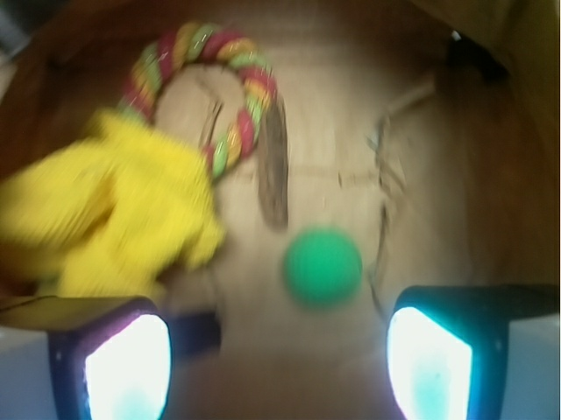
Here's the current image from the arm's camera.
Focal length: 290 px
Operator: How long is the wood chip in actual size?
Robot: 7.1 cm
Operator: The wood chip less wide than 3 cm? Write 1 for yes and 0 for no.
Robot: 1
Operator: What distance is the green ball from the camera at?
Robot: 14.3 cm
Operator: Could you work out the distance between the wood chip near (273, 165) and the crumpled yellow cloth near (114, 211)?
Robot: 8.6 cm
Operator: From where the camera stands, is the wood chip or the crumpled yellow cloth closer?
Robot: the crumpled yellow cloth
